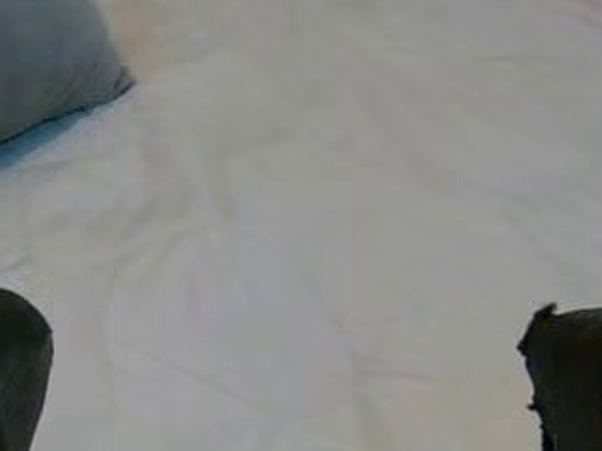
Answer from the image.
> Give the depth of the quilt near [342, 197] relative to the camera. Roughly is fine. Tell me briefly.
The depth is 394mm.
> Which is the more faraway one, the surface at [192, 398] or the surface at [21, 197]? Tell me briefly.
The surface at [21, 197], by depth.
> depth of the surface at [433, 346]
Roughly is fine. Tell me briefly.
About 317mm from the camera.
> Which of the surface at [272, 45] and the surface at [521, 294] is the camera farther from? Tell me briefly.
The surface at [272, 45] lies farther out.
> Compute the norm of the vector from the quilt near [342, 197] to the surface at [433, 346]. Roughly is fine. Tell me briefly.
Roughly 106mm.
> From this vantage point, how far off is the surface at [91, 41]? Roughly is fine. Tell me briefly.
Approximately 480mm.
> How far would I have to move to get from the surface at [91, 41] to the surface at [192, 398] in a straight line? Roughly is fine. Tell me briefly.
275mm or so.
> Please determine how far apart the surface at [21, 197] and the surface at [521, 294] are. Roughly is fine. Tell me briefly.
Best guess: 271mm.
